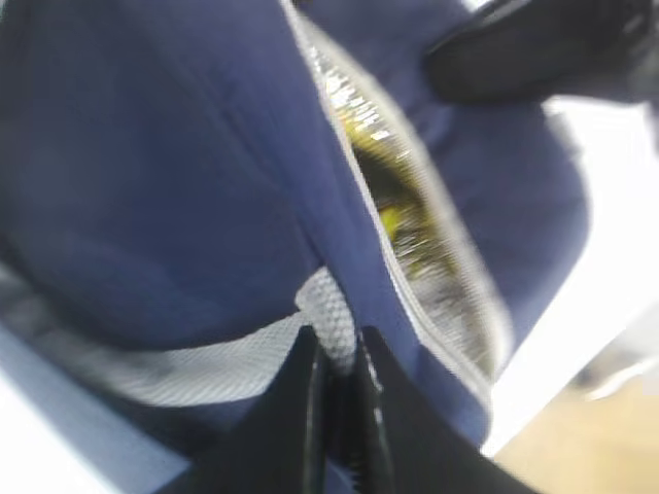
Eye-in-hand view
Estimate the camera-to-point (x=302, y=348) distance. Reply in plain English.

From the lens, point (x=302, y=348) is about 10.2cm away.

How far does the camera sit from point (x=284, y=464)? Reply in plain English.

Point (x=284, y=464) lies at roughly 6.6cm from the camera.

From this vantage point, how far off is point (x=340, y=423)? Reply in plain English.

From the viewpoint of this photo, point (x=340, y=423) is 10.4cm away.

